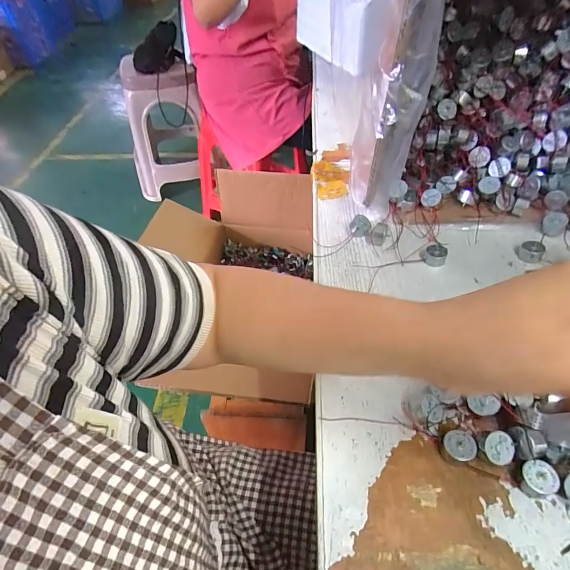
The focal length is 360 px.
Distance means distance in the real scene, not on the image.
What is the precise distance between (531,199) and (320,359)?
0.357 metres

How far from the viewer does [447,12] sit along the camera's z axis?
1.563ft

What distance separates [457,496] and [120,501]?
22.9 centimetres

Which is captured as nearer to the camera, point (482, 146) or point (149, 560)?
point (149, 560)

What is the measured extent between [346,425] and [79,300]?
21.7 centimetres

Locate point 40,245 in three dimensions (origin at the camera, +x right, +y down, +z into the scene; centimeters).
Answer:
(-12.3, -1.9, 18.6)

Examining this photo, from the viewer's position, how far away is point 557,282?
160 millimetres

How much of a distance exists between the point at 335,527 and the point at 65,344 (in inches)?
8.38

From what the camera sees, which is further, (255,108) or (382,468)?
(255,108)

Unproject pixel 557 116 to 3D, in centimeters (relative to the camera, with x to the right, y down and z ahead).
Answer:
(31.7, -19.1, 44.8)

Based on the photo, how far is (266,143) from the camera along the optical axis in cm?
127.3

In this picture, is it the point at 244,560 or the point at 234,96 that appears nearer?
the point at 244,560

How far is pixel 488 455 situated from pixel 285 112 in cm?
111.0

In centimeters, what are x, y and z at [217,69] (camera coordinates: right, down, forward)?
(-20.4, -64.2, 119.5)

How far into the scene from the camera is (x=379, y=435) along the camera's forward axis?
11.10 inches

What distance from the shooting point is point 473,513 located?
240mm

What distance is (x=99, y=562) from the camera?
0.161m

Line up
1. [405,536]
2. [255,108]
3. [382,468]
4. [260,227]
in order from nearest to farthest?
[405,536], [382,468], [260,227], [255,108]

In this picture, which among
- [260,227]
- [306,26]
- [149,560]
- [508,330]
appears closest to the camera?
[508,330]

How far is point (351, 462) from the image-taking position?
26.9 cm

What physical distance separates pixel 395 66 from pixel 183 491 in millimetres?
385

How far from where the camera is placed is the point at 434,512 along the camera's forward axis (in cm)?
24.3

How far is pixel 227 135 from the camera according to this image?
4.405 feet
